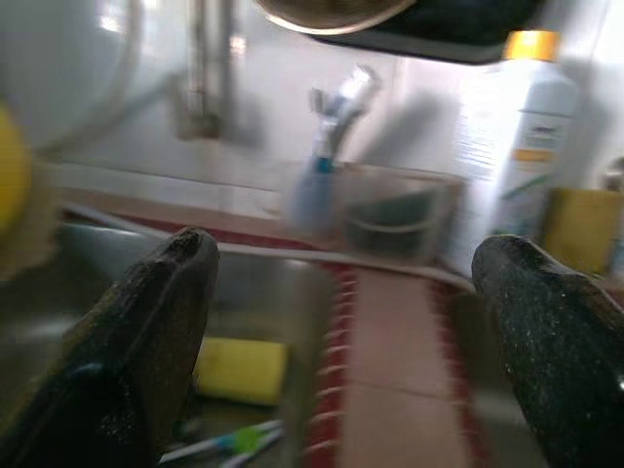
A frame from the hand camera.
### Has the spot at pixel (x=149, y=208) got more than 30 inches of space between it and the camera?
No

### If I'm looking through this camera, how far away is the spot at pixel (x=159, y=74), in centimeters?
46.2 centimeters

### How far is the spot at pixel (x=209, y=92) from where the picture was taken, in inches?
17.7 inches

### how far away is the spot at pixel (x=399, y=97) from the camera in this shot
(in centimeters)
43.3 centimeters

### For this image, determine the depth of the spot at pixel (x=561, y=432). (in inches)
2.6 inches

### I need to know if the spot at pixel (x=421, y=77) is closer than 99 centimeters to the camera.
Yes

